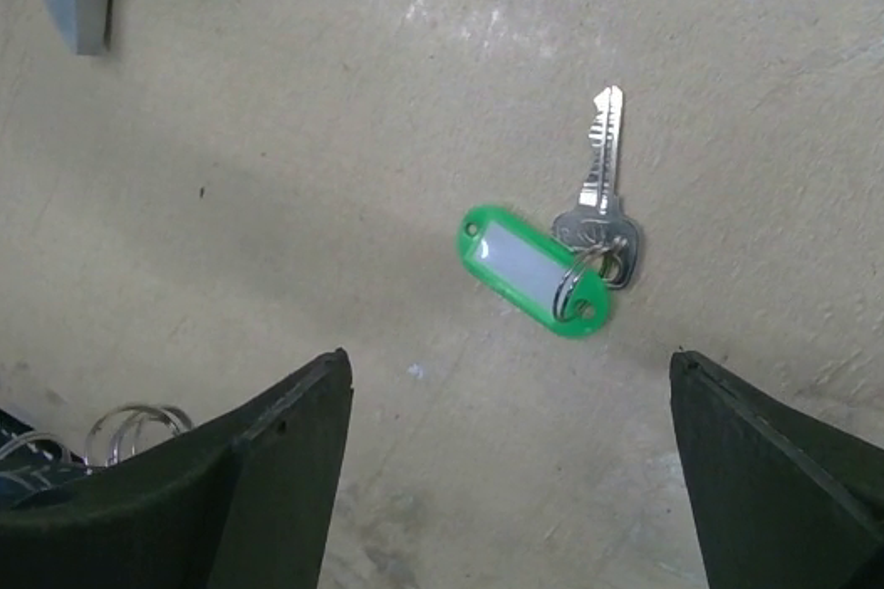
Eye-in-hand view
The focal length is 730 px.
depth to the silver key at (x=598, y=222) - 7.6 in
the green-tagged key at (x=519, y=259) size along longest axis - 1.9 in
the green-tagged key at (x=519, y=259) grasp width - 0.8 in
